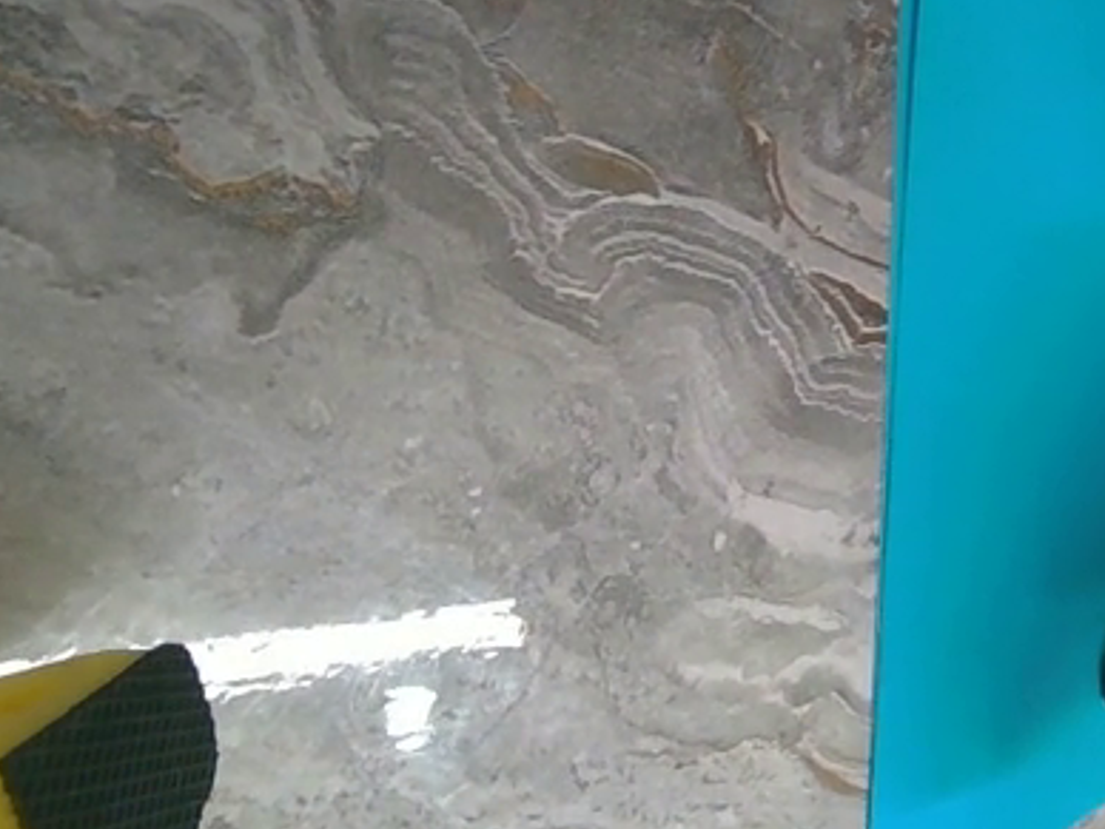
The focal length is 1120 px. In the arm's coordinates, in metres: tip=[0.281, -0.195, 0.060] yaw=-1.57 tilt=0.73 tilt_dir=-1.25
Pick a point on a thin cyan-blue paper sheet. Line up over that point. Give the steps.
Thin cyan-blue paper sheet: pixel (1075, 55)
Where the gripper would land: (460, 521)
Offset right in the picture: about 0.114 m
Offset up in the picture: about 0.050 m
Picture right, in the arm's axes = (cos(yaw), sin(yaw)) = (cos(-1.57), sin(-1.57)) = (0.001, -1.000)
Picture up, in the arm's axes = (-sin(yaw), cos(yaw)) = (1.000, 0.001)
Move = offset right * picture right + offset up * picture up = 0.114 * (0.001, -1.000) + 0.050 * (1.000, 0.001) = (0.050, -0.114) m
Goal = tip + move = (0.281, -0.195) + (0.050, -0.114) = (0.331, -0.309) m
Distance to move = sqrt(0.050^2 + (-0.114)^2) = 0.124 m
Already lined up (within 0.02 m)? 0.124 >= 0.02, so no
